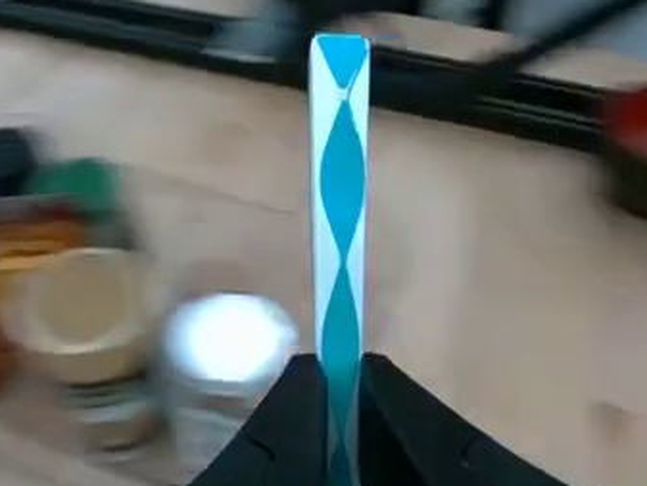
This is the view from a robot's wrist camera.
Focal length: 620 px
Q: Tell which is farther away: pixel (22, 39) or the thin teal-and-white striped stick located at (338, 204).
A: Pixel (22, 39) is more distant.
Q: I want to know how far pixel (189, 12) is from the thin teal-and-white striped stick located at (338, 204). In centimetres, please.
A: Approximately 59.4 centimetres.
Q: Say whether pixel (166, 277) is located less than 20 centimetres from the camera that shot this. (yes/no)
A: no
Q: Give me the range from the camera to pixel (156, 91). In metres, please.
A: I'd estimate 0.566 metres.
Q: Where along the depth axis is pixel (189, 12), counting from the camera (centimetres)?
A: Close to 62.7 centimetres.
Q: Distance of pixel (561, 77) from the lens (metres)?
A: Roughly 0.594 metres.
